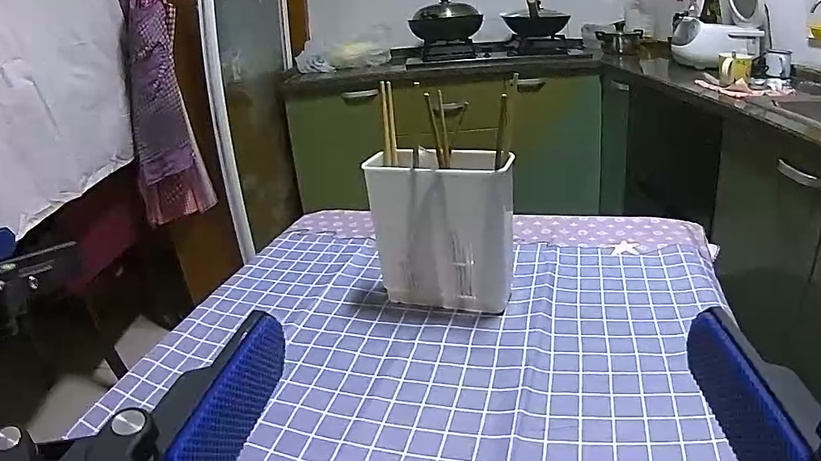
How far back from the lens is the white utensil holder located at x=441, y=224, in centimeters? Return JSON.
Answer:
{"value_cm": 48.1}
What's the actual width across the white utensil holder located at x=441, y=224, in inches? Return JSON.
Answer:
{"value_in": 5.5}
